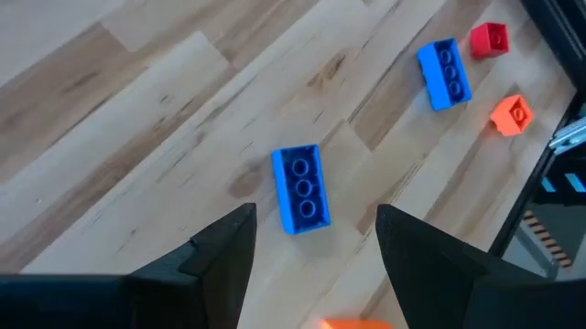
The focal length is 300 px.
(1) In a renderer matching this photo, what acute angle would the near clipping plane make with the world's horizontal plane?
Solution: about 21 degrees
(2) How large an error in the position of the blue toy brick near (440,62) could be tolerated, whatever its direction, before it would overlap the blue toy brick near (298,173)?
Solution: about 5.7 inches
